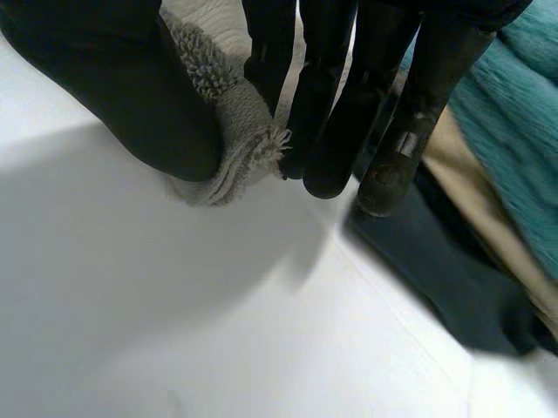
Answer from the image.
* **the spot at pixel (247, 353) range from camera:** 12 centimeters
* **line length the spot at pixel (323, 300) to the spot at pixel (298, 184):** 6 centimeters
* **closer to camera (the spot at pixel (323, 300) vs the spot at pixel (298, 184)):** The spot at pixel (323, 300)
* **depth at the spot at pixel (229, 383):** 11 centimeters
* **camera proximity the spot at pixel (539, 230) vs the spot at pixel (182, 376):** The spot at pixel (182, 376)
